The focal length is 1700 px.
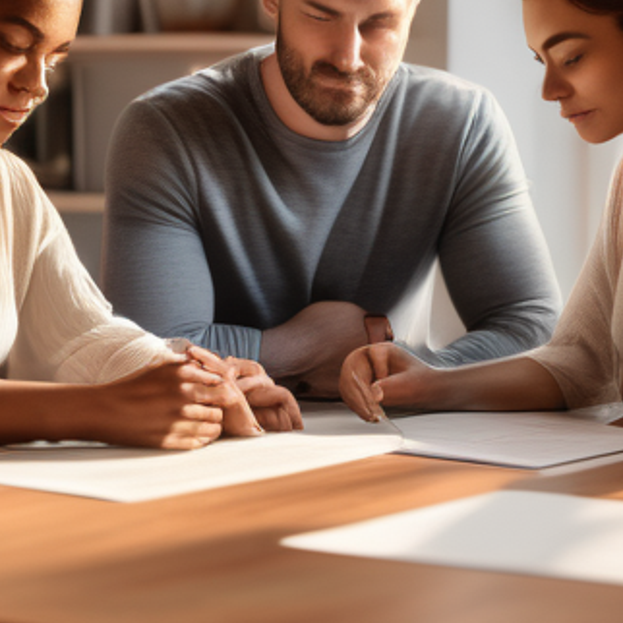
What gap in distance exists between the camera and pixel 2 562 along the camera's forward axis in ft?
3.70

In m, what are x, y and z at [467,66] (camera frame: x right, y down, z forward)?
(0.25, -0.39, 2.71)

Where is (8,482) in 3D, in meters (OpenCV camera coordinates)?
(-0.25, 0.14, 1.42)

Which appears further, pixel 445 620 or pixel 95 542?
pixel 95 542

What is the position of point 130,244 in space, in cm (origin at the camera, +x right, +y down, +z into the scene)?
(-23, -9, 220)

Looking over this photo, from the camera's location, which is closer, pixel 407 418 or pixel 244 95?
pixel 407 418

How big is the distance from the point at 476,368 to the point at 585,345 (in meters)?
0.16

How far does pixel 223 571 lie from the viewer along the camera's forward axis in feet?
3.60

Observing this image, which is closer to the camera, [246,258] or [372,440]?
[372,440]

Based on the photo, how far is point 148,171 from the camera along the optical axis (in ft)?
7.31

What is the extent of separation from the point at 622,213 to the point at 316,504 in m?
0.85

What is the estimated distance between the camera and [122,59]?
3423 millimetres

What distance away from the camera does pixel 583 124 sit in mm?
1946

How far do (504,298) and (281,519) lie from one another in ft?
3.50

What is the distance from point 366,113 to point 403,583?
128cm

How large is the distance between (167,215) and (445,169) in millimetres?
395

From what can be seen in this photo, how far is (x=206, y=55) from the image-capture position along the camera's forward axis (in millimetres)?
3296

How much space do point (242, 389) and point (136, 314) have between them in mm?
415

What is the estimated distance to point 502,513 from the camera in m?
1.28

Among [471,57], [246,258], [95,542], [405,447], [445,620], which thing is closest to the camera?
[445,620]

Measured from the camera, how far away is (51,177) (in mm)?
3438

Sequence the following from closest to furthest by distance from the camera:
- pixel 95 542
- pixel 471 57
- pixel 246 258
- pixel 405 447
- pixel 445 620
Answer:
pixel 445 620
pixel 95 542
pixel 405 447
pixel 246 258
pixel 471 57

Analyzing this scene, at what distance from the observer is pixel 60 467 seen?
59.3 inches
